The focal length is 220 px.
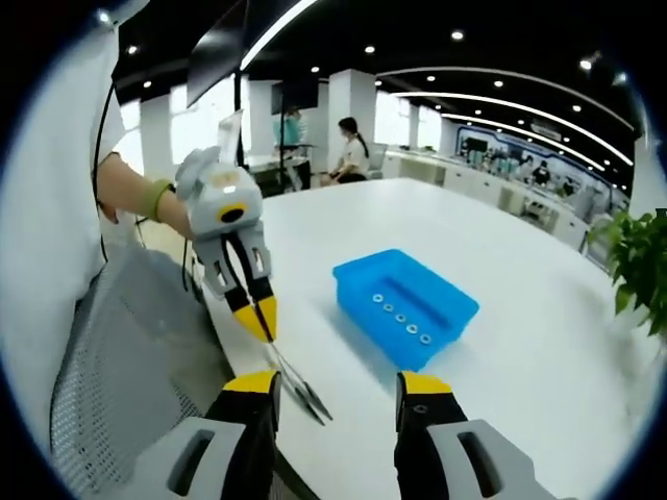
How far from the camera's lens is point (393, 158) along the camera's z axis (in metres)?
2.889

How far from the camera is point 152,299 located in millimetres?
185

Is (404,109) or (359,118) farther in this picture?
(404,109)

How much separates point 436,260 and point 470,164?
5.243 metres

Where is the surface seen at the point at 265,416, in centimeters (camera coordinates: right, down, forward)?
(-2.6, 5.5, 6.5)

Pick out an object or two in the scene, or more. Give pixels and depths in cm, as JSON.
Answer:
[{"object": "container", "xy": [434, 295], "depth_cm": 28.3}, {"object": "washers", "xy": [401, 318], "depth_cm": 28.3}, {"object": "tweezers", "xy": [297, 389], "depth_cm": 20.1}]

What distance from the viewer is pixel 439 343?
0.190 metres

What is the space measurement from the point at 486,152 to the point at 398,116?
2346mm

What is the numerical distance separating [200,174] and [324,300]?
0.233 metres

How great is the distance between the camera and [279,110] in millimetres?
1521

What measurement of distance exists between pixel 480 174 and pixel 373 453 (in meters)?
2.768

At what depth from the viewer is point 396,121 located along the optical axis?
178.02 inches

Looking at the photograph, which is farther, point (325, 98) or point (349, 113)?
point (325, 98)

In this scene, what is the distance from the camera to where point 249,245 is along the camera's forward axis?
0.225m

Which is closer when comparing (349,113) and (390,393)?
(390,393)

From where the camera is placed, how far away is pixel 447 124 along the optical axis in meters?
5.017

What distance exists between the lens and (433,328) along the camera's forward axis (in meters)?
0.266

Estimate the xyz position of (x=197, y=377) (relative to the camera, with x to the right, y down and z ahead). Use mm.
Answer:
(-150, 119, 181)
